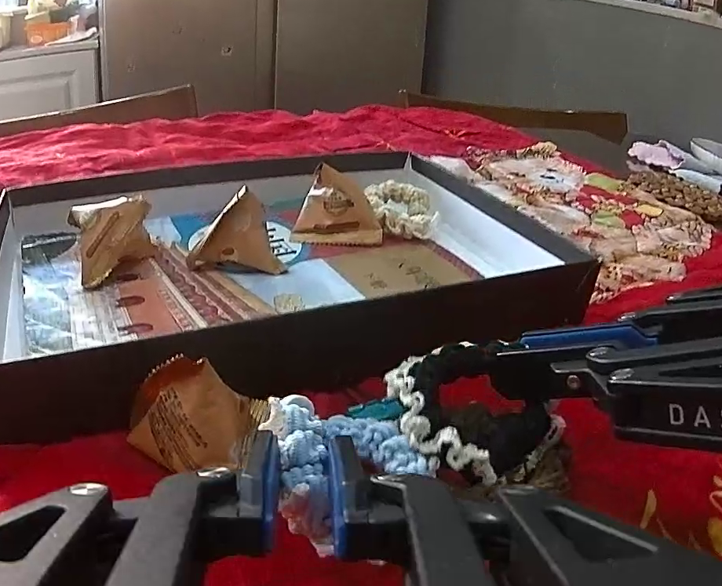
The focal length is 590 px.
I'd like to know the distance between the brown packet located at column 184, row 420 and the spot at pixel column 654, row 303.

31 centimeters

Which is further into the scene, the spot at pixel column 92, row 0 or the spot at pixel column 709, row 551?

The spot at pixel column 92, row 0

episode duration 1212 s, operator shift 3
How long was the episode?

The episode lasted 1212 s.

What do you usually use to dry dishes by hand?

A tea towel

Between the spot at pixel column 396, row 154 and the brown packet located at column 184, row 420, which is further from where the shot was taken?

The spot at pixel column 396, row 154

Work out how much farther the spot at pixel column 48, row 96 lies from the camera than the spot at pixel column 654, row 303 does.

119 centimeters

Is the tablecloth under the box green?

No, the tablecloth is red.

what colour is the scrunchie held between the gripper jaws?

Light blue and white

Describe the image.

A robot gripper holds a fabric scrunchie over a cloth-covered table, next to a shallow open box containing pyramid-shaped packets and another scrunchie.

